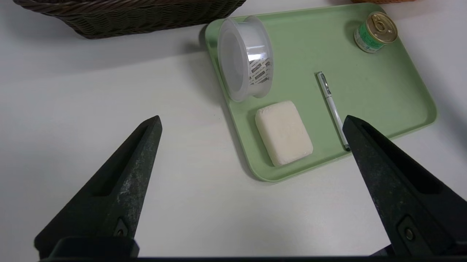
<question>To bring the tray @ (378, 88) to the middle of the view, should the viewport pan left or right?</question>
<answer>right</answer>
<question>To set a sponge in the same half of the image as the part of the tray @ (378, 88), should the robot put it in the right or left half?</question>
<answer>right</answer>
